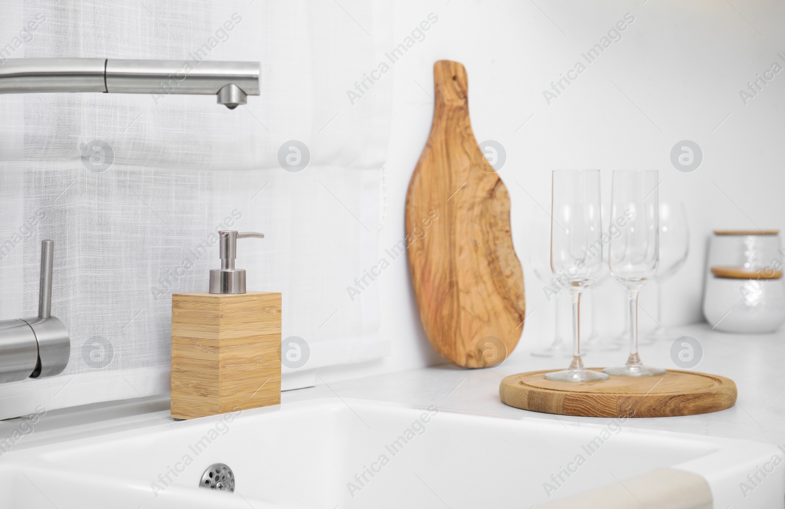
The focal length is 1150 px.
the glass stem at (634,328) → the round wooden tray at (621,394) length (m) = 0.15
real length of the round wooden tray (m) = 0.23
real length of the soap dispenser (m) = 0.16
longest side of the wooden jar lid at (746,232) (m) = 0.11
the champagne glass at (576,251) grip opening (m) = 0.05
